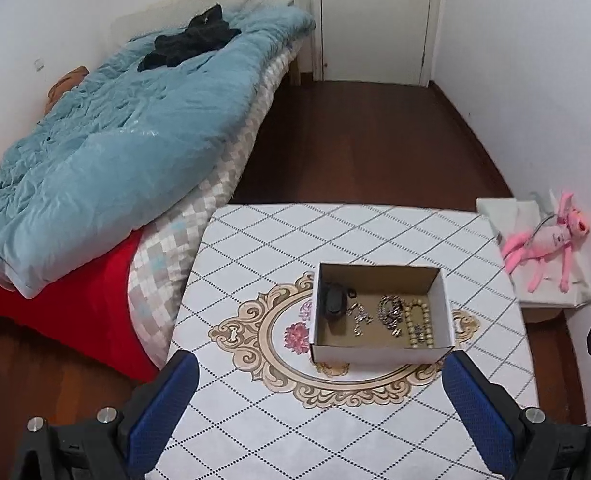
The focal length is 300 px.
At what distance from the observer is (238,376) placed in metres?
0.371

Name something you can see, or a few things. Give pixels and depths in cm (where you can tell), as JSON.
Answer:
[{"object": "light blue quilt", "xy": [112, 141], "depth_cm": 49.3}, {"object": "silver chain", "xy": [389, 310]}, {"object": "red sheet", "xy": [69, 305], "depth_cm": 46.3}, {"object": "shallow cardboard box", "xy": [381, 356], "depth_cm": 33.5}, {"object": "diamond-patterned cloth", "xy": [316, 430], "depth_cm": 31.6}]

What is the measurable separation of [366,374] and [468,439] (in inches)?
6.92

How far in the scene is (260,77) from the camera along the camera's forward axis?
38.34 inches

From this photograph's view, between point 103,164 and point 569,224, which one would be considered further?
point 569,224

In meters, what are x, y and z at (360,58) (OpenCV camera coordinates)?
(0.462, -1.411, 1.935)

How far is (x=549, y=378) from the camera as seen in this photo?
62.7cm

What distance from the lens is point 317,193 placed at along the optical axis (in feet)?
4.126

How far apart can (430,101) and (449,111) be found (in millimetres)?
211

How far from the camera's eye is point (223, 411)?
1.116 ft

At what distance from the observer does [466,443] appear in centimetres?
27.3

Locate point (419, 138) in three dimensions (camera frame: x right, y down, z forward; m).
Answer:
(0.689, -0.588, 1.510)

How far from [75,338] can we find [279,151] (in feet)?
4.051

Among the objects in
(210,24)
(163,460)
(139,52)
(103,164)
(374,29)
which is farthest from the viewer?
(374,29)

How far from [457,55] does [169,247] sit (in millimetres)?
1983

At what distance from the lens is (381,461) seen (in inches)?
11.01

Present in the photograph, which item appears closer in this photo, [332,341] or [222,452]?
[222,452]

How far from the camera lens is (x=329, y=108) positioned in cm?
177.6
